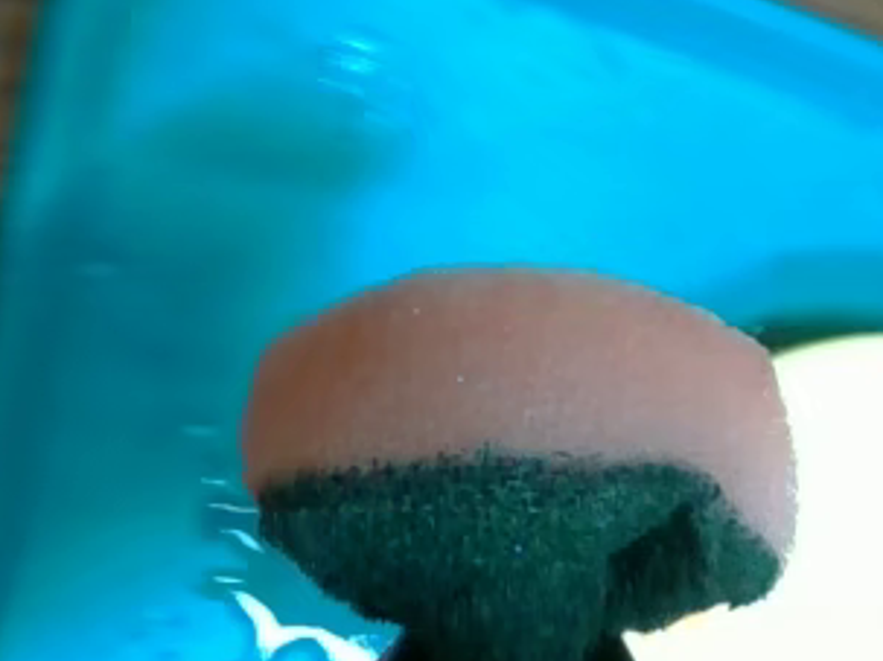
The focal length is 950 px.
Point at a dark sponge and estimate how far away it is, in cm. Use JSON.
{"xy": [526, 554], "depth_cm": 6.7}
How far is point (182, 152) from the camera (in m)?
0.189
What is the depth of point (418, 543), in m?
0.067
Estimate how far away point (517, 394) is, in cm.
7.0
